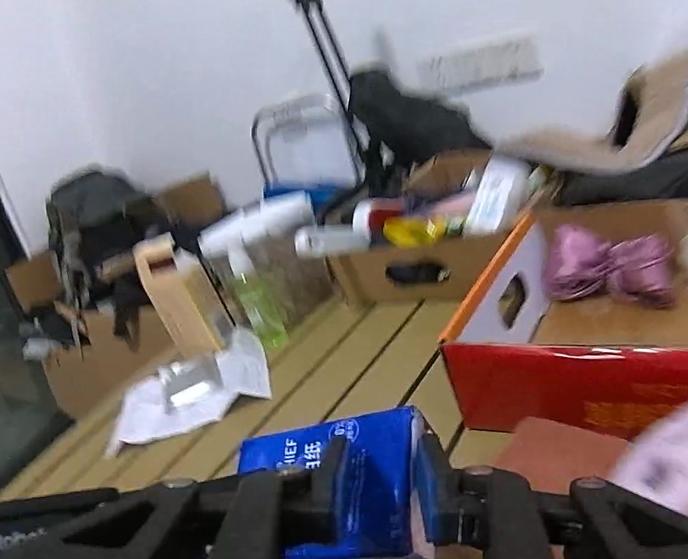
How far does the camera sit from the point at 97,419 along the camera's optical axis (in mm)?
551

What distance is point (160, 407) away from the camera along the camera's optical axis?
0.513 m

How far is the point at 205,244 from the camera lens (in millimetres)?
591

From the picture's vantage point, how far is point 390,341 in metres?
0.480

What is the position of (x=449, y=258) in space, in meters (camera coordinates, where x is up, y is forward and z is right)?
(0.020, 0.485, 0.099)

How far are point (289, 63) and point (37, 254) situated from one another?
1.050 metres

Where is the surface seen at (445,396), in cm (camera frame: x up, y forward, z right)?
(-8.6, 37.4, 7.5)

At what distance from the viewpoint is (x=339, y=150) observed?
1.213 meters

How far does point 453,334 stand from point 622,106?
0.579 meters

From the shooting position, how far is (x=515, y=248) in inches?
16.32

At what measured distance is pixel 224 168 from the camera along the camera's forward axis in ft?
4.718

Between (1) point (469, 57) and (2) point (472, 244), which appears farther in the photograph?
(1) point (469, 57)

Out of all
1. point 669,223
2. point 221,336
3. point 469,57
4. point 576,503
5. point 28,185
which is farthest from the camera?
point 28,185

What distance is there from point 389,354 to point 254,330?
0.577 feet

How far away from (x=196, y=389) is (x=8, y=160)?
149.5 centimetres

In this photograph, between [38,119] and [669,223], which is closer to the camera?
[669,223]

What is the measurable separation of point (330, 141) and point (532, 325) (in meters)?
0.916

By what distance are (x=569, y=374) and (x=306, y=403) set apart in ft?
0.781

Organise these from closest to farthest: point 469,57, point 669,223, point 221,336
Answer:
point 669,223 < point 221,336 < point 469,57

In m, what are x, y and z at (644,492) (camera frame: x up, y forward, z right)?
(-0.086, 0.173, 0.122)

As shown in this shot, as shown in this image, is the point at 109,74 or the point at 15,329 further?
the point at 15,329

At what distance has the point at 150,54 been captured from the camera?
4.514 ft

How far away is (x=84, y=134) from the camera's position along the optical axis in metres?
1.675
